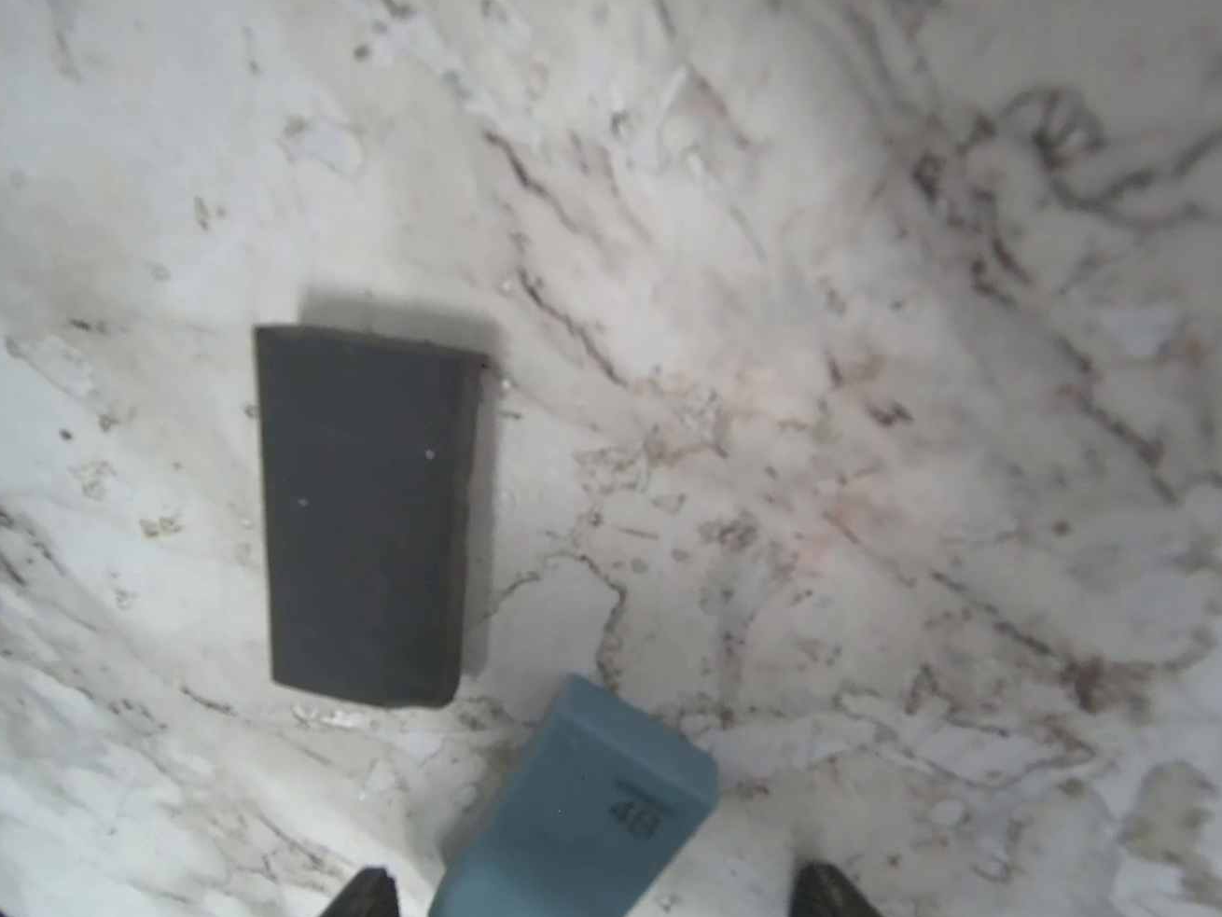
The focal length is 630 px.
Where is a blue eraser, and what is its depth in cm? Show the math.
Position in the image: (607, 798)
Endpoints: (499, 794), (646, 888)
Span in the image = √((646 − 499)² + (888 − 794)²) = 174 px
Real span ≈ 2.4 cm
Depth = focal length × real span / span in the image = 630 × 2.4 / 174 = 8.7 cm
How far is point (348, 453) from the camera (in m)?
0.07
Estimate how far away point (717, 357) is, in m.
0.07
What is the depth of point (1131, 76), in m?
0.06
